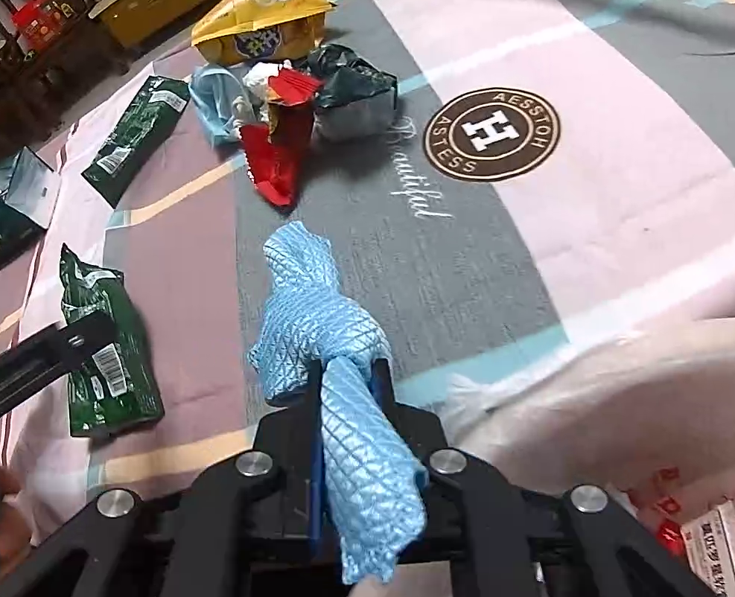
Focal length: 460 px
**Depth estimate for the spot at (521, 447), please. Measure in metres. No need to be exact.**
0.16m

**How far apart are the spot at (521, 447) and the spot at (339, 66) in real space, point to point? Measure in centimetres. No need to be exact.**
22cm

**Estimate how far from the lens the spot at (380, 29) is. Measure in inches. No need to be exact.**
13in

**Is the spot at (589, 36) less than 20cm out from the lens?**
no

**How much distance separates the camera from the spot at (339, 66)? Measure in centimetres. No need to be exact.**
25cm

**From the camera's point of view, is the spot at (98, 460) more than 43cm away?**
no

